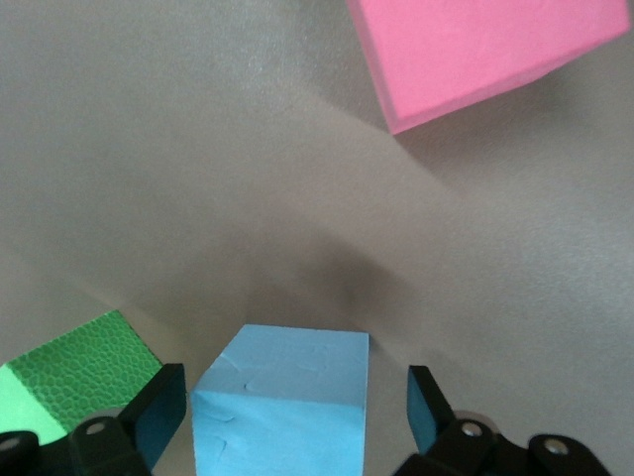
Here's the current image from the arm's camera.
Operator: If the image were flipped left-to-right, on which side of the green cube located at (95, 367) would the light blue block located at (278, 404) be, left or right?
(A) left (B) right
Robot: A
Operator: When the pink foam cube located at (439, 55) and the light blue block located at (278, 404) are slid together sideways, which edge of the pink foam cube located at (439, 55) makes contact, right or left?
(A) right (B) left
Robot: B
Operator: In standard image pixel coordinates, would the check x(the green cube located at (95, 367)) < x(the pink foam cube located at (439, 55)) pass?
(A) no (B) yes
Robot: B
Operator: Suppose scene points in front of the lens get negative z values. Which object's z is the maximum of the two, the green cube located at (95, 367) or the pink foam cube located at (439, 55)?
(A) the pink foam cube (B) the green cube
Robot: A
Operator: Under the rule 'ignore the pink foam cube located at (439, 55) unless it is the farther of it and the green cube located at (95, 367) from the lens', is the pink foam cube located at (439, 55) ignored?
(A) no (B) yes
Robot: B
